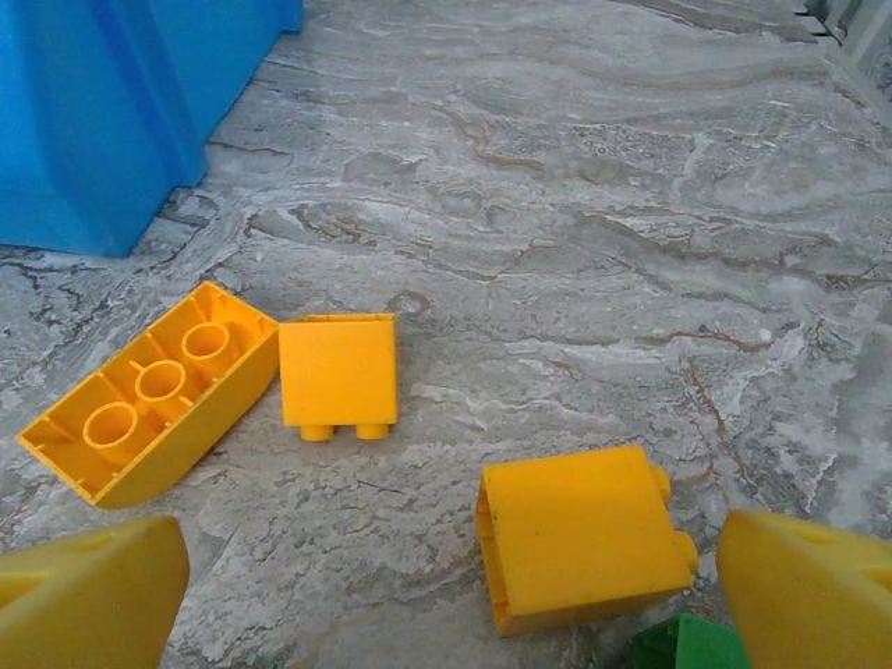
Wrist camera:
Operator: What distance is the small orange brick seen at (339, 370) from the camera at?
Robot: I'd estimate 5.8 in.
Operator: How wide does the long orange brick seen at (147, 411) measure?
Robot: Around 1.5 in, I'd say.
Operator: How wide should I open the fingers to get around the small orange brick seen at (339, 370)?
Robot: That'd be about 1.3 in.
Operator: Distance of the squarish orange brick seen at (579, 537) relative to the small orange brick seen at (339, 370)?
Robot: Around 2.9 in.
Operator: How much distance separates the camera from the squarish orange brick seen at (579, 537)?
Robot: Looks like 4.5 in.
